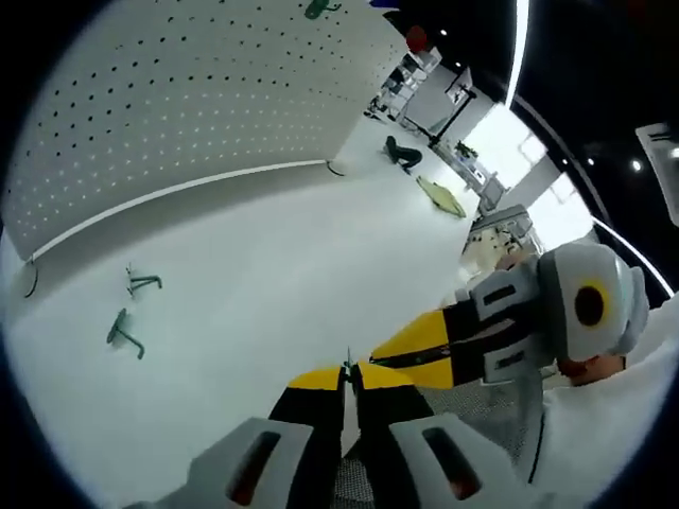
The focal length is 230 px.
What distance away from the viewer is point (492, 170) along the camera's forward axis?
408.3cm

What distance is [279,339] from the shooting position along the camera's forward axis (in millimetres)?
233

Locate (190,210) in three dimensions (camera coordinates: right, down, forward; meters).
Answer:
(-0.223, -0.071, 0.262)

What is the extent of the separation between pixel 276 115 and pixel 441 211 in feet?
2.172

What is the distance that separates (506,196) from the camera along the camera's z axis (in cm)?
412.2

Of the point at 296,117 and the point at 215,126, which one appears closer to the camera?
the point at 215,126

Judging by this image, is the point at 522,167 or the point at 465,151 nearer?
the point at 465,151

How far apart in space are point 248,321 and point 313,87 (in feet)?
1.214

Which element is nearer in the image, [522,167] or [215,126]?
[215,126]

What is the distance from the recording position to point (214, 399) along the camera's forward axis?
0.158 meters

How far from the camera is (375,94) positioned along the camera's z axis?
1.342ft

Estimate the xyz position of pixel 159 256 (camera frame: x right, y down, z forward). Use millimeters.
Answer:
(-225, -4, 204)

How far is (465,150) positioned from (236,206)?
13.177 ft

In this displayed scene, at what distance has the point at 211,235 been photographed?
0.856ft

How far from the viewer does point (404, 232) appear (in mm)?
512

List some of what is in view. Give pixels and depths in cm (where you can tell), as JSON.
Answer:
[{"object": "white table", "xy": [264, 317], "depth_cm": 23.9}, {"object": "pegboard", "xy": [191, 94]}]

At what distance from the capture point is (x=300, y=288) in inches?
11.31

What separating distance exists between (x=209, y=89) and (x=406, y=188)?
649 millimetres
